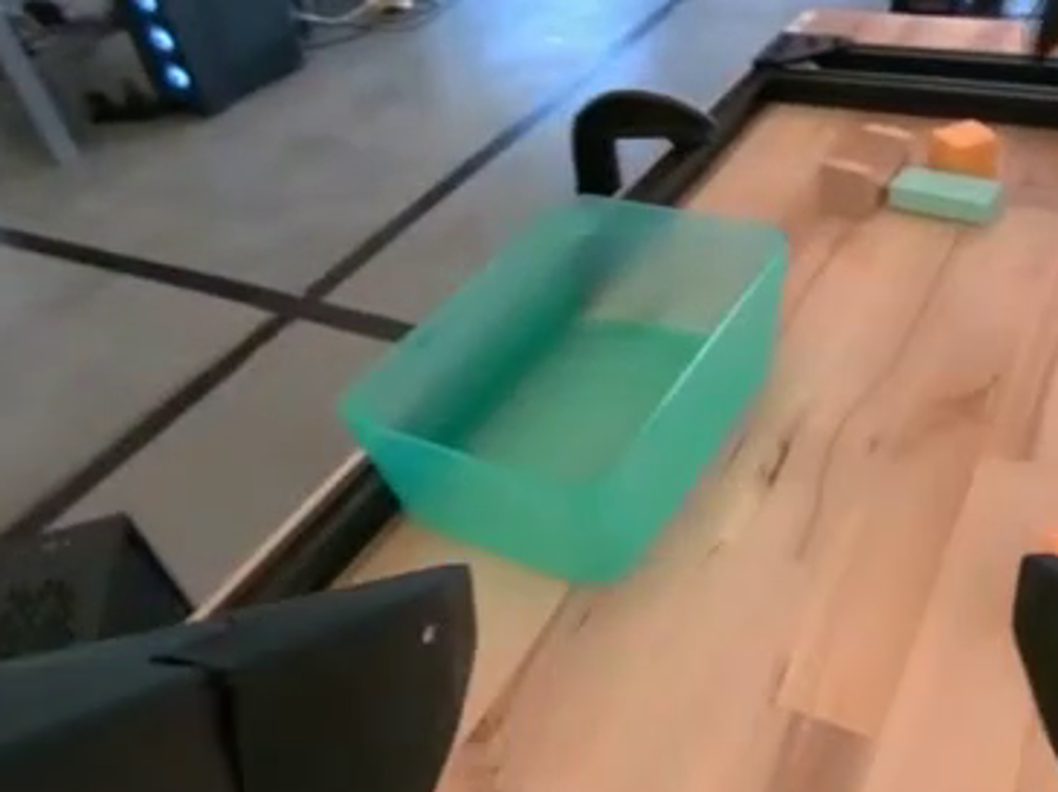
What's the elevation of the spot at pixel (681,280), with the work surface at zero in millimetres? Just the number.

30

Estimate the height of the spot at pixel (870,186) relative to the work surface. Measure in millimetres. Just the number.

18

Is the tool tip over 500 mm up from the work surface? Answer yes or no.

No

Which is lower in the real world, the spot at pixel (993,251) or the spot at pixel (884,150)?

spot at pixel (993,251)

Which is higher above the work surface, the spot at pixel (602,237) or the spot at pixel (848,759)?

spot at pixel (602,237)

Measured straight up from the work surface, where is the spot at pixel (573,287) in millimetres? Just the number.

25

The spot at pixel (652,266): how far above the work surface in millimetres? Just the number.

36

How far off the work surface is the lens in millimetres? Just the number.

294

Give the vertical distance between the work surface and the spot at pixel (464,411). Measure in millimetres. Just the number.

18

